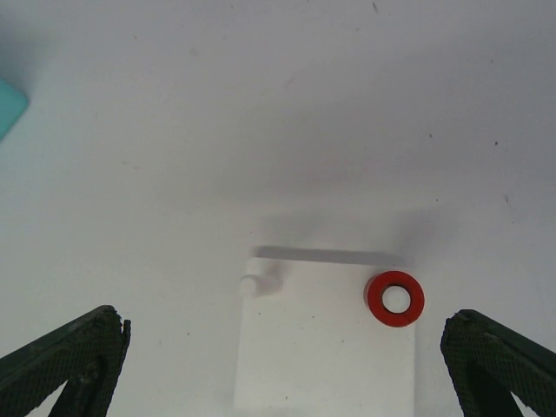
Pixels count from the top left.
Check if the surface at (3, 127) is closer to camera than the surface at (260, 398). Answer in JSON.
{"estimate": false}

